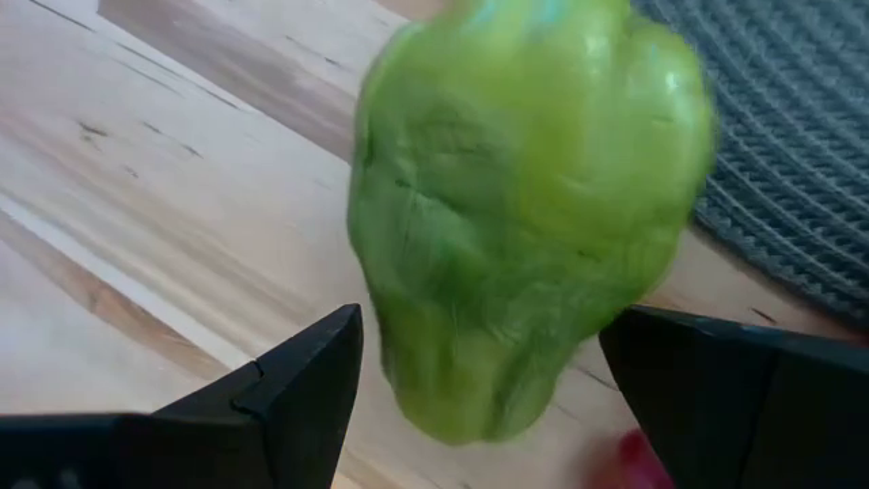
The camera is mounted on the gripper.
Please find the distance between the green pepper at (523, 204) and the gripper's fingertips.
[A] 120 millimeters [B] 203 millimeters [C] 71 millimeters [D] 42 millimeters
D
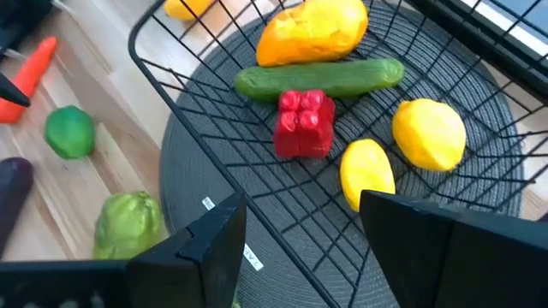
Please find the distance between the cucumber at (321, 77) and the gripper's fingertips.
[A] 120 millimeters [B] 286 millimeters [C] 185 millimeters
C
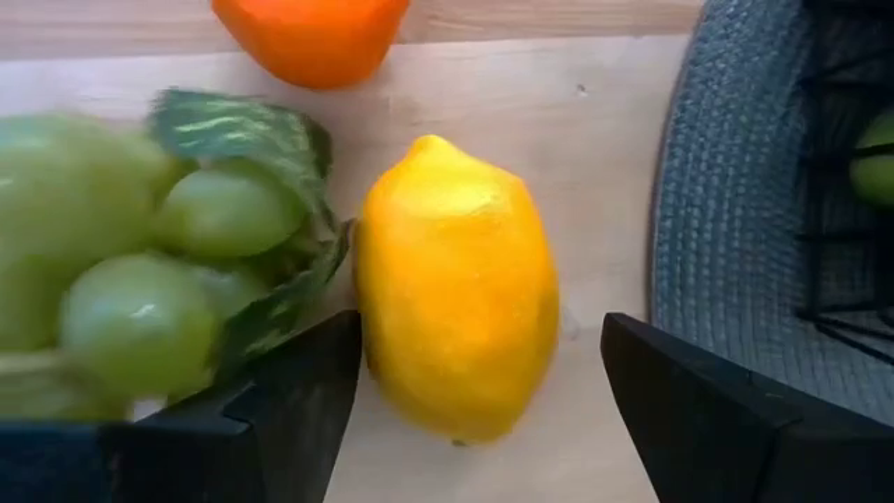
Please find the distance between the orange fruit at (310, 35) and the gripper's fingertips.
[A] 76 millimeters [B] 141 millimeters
A
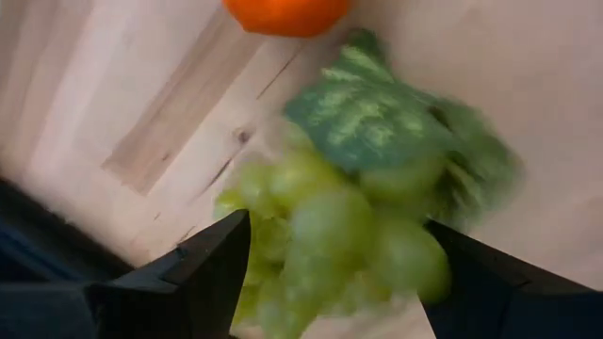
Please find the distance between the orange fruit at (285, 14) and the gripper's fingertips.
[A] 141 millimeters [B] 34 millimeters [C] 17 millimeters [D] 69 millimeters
D
